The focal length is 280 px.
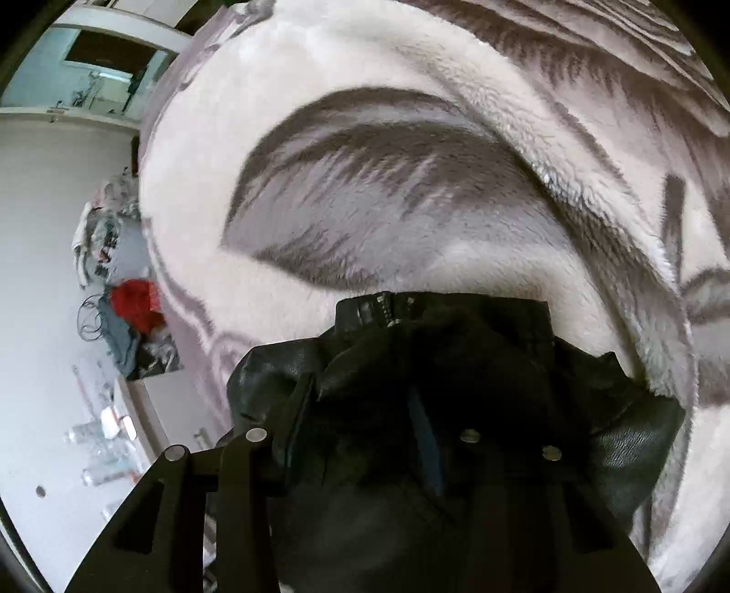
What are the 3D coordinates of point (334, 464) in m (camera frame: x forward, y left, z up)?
(0.094, 0.013, -0.059)

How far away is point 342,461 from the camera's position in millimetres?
94

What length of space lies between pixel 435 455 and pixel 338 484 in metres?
0.048

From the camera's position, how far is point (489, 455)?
0.060m

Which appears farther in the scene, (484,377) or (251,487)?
(484,377)

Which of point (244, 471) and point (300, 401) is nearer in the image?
point (244, 471)

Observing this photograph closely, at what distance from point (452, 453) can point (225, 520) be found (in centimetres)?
5.6

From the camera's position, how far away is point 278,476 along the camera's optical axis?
60mm

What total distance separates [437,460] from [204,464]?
0.214 ft

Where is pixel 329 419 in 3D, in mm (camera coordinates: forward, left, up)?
(95, 14, -40)

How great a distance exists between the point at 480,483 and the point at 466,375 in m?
0.040

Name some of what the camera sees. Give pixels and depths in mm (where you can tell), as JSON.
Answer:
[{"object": "blanket", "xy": [410, 205]}, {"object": "jacket", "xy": [456, 365], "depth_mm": 90}]

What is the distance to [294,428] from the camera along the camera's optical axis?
75 mm

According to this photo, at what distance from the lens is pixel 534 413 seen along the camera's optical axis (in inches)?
2.84

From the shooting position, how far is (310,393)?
92 millimetres

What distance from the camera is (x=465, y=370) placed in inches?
3.45

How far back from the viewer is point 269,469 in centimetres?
6.3
